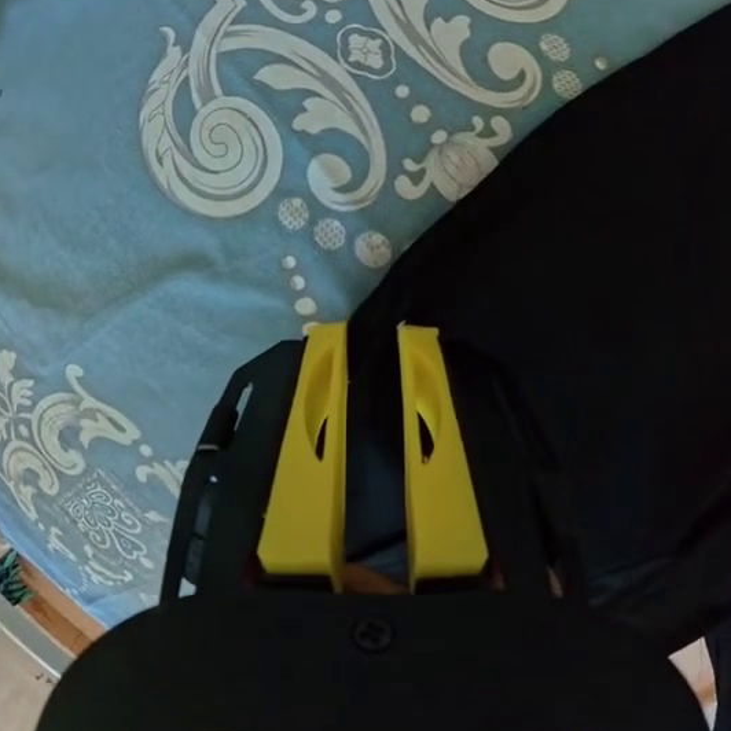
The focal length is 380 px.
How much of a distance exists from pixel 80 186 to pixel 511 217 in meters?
0.262

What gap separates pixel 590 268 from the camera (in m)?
0.180

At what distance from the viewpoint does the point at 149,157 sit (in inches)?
7.18

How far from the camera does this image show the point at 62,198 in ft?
0.631

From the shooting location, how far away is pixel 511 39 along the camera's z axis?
0.479 feet

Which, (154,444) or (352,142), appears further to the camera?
(154,444)

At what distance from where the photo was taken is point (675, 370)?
0.189 meters

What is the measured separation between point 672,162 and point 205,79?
265mm

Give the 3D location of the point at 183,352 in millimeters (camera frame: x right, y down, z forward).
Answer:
(-115, -7, 228)

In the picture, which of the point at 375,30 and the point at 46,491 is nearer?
the point at 375,30

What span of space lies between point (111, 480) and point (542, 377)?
1.098 feet

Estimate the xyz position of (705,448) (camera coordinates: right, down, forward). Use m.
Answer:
(0.236, 0.062, 0.200)

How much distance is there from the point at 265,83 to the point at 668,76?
22.6 centimetres

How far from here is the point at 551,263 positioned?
0.597 ft

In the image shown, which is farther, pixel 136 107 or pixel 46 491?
pixel 46 491

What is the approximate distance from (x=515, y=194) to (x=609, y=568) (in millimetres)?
276

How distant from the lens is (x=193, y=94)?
16.8 centimetres

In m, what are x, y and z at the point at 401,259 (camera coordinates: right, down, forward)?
(0.019, -0.056, 0.196)

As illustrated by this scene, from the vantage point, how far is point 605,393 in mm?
199

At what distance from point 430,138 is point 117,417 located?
0.278m

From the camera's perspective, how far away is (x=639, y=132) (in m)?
0.150
